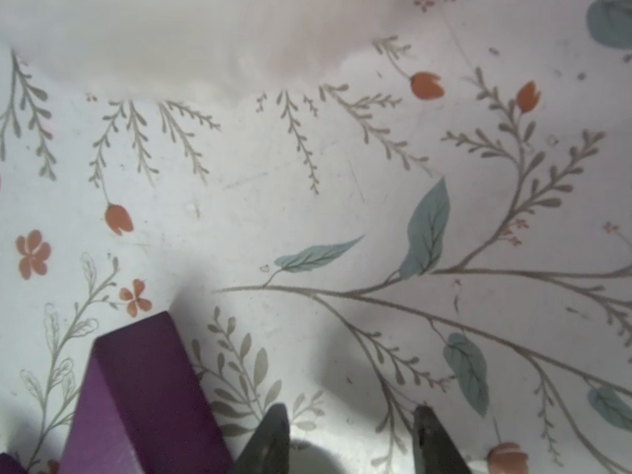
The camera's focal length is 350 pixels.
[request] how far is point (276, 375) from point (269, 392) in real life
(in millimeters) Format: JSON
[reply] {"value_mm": 6}
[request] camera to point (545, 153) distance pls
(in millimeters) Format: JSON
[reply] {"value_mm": 91}
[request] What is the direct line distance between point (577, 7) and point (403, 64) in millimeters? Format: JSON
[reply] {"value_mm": 48}
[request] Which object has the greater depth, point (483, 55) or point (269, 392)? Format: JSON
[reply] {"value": "point (269, 392)"}
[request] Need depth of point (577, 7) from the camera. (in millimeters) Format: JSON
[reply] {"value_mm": 86}
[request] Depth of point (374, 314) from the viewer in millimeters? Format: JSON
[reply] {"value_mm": 107}
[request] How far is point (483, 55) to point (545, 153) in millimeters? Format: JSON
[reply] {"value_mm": 31}
